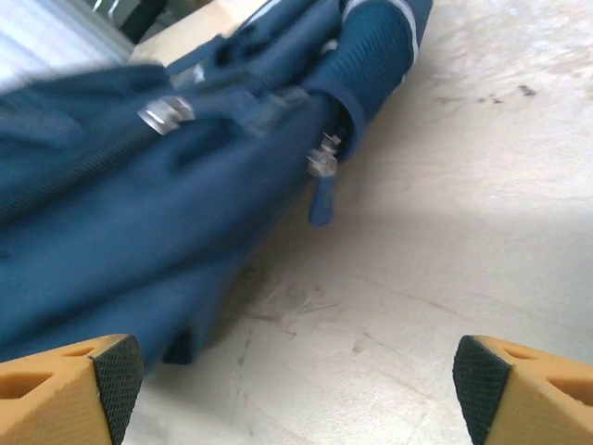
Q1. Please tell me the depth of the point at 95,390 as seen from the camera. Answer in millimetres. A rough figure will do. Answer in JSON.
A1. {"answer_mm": 76}

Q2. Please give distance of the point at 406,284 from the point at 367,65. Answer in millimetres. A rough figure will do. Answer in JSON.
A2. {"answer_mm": 125}

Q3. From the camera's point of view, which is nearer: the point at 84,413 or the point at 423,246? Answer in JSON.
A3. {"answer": "point at 84,413"}

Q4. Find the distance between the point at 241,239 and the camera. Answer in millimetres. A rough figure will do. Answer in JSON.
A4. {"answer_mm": 198}

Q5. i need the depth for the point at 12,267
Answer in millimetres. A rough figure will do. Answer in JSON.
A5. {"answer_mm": 172}

